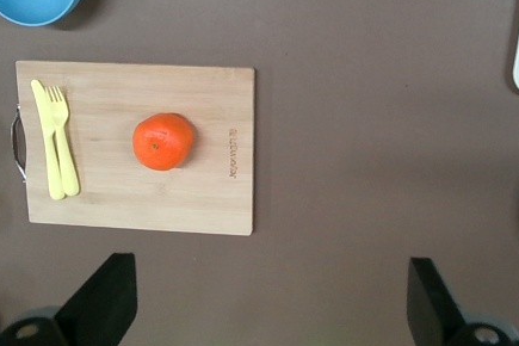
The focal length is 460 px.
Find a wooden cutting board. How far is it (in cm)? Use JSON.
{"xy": [204, 197], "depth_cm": 65.3}
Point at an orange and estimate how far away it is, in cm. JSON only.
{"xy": [164, 137], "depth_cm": 58.3}
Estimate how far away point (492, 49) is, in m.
0.612
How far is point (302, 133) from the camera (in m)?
0.643
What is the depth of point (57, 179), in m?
0.650
